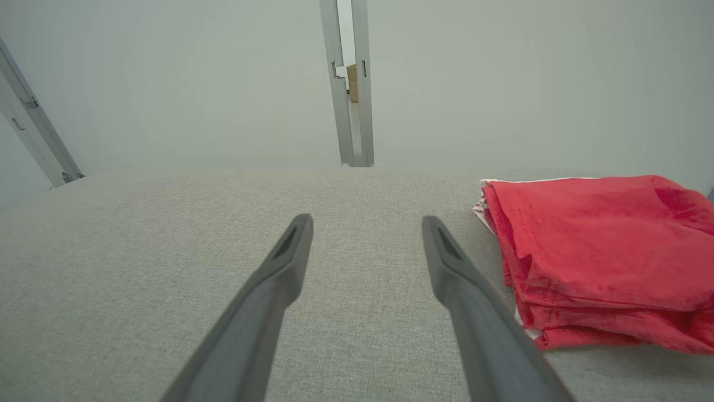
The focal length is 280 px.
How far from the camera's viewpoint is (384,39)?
1.999 feet

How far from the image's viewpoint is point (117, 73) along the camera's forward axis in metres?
0.75

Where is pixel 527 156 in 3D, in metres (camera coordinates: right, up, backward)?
(0.445, 0.112, -0.701)

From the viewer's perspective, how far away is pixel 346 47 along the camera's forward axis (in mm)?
639

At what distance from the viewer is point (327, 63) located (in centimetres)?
66.0

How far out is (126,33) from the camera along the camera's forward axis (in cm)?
68.4

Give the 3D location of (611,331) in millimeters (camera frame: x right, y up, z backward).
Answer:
(174, -89, -177)

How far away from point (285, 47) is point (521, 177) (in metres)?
0.59

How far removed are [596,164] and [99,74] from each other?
1.39m

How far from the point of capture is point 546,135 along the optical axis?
66.7 centimetres

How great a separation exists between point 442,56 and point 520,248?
55.6 cm

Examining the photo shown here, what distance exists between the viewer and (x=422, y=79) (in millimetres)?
638

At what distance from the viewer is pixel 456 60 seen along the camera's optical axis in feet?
1.99

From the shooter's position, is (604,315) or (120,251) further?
(120,251)

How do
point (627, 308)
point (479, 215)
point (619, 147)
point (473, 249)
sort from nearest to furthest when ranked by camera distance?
1. point (627, 308)
2. point (473, 249)
3. point (479, 215)
4. point (619, 147)

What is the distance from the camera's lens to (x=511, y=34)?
1.864 feet

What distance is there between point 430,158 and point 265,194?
1.619ft

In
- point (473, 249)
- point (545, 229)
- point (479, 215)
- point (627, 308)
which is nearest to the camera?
point (627, 308)

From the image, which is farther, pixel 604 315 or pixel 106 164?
pixel 106 164

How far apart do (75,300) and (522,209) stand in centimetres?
41.6

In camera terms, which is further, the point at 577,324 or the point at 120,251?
the point at 120,251

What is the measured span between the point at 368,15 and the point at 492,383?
693 millimetres

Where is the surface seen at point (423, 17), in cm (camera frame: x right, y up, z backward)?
(14.6, 38.8, -57.5)
